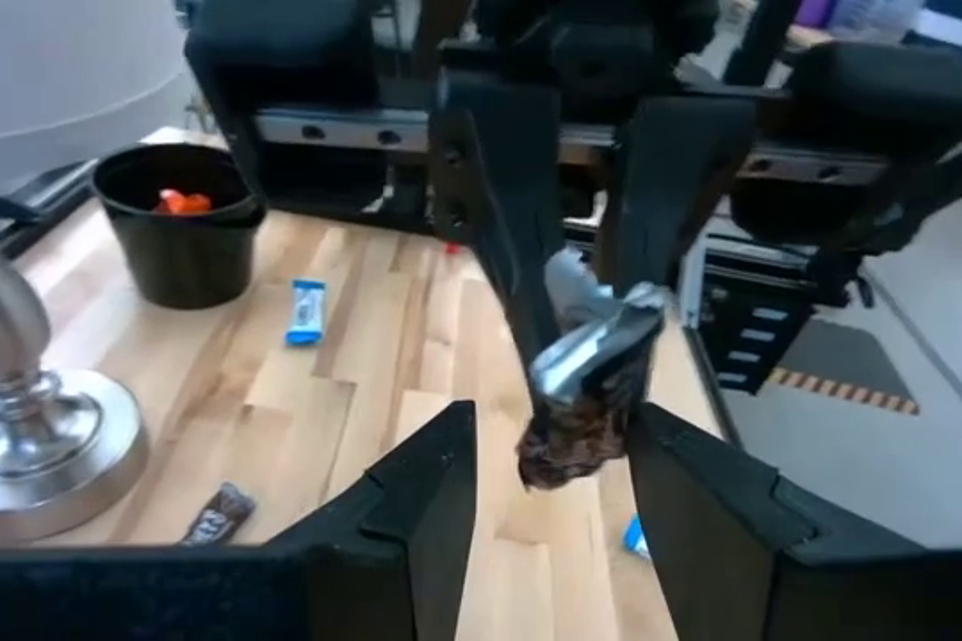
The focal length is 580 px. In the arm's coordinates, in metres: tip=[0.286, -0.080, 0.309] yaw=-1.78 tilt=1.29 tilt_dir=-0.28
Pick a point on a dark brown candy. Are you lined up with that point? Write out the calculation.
Dark brown candy: pixel (230, 506)
Spot straight below the gripper: (555, 426)
Gap right in the picture ~ -0.137 m
Gap up in the picture ~ 0.171 m (measured in the arm's xy plane; from this camera angle, the point appears below the landing spot)
Picture right, in the arm's axes = (cos(yaw), sin(yaw)) = (cos(-1.78), sin(-1.78)) = (-0.208, -0.978)
Picture up, in the arm's axes = (-sin(yaw), cos(yaw)) = (0.978, -0.208)
Move = gap right * picture right + gap up * picture up = -0.137 * (-0.208, -0.978) + 0.171 * (0.978, -0.208) = (0.196, 0.098) m
Target = tip + move = (0.286, -0.080) + (0.196, 0.098) = (0.482, 0.018) m
Length of the move = sqrt(0.196**2 + 0.098**2) = 0.219 m
Lined up (within 0.02 m)? 0.219 >= 0.02, so no
